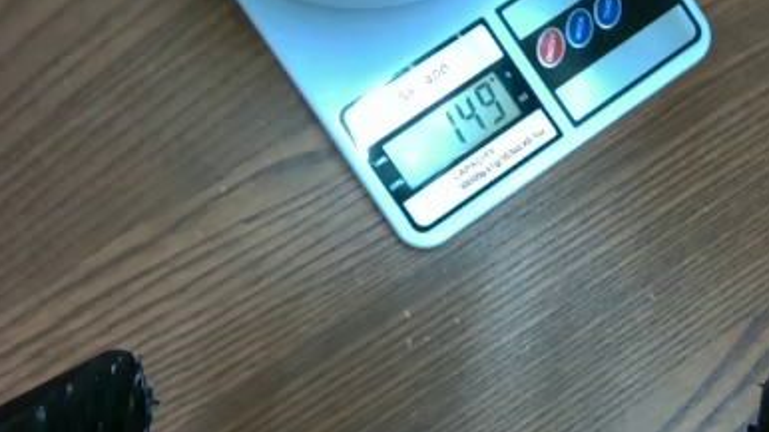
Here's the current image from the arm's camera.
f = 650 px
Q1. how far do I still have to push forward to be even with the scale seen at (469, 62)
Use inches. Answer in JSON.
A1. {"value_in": 6.7}

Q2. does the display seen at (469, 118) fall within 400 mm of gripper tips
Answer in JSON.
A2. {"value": true}

